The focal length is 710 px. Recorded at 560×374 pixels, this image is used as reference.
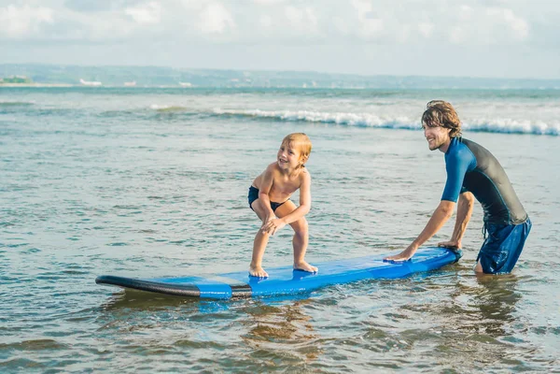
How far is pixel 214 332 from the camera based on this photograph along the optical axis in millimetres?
4645

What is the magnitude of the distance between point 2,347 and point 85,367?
0.65 m

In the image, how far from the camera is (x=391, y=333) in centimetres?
470

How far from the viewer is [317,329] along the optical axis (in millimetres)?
4750

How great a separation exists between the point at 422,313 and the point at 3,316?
295cm

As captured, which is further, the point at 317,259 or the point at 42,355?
the point at 317,259

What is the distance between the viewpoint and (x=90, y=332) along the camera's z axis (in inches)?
181

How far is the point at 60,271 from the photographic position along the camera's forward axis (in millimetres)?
6070

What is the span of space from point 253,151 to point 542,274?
37.6ft

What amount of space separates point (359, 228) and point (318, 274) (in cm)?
232

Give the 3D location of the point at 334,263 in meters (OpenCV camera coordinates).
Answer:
(0.48, 0.67, 6.28)

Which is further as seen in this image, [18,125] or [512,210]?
[18,125]

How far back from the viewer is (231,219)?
8.59 metres

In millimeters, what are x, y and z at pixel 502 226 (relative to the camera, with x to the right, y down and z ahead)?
(1921, 342, 6117)

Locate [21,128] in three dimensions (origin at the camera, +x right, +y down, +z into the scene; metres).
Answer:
(-8.61, -1.94, 23.56)

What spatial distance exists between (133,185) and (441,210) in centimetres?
640

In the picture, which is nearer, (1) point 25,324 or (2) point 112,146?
(1) point 25,324

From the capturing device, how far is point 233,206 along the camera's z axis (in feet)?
31.1

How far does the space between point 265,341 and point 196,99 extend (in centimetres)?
5572

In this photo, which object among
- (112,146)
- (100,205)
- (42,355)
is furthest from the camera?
(112,146)

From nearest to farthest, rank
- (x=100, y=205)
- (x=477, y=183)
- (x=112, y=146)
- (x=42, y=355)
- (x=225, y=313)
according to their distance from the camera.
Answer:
(x=42, y=355)
(x=225, y=313)
(x=477, y=183)
(x=100, y=205)
(x=112, y=146)

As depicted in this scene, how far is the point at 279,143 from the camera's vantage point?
19.8 meters

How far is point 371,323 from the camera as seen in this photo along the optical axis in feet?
16.0
